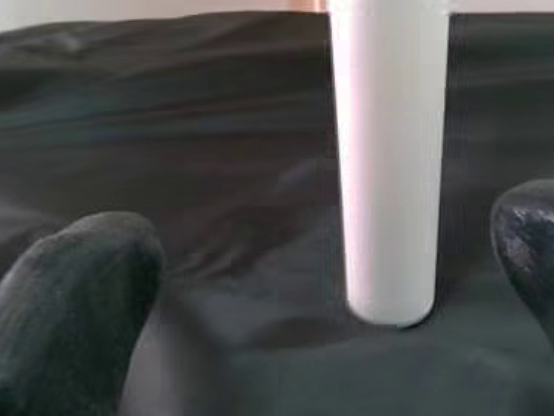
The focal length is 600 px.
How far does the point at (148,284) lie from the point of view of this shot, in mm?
96 millimetres

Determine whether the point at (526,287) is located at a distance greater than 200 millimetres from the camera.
No

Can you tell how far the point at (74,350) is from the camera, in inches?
2.7 inches

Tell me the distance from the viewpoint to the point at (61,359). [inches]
2.6 inches

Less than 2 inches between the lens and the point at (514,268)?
No

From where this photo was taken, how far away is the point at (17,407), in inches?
2.4 inches

